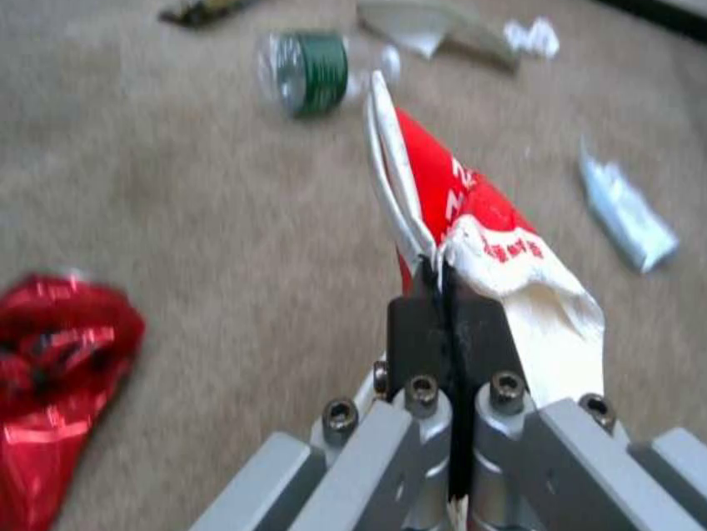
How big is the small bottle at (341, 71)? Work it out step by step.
Actual span ≈ 16.7 cm
Edges: (257, 76), (400, 68)
Span in pixels = √((400 - 257)² + (76 - 68)²) = 143 px
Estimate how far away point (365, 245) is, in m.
0.327
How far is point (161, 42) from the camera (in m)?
0.445
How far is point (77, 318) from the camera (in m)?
0.208
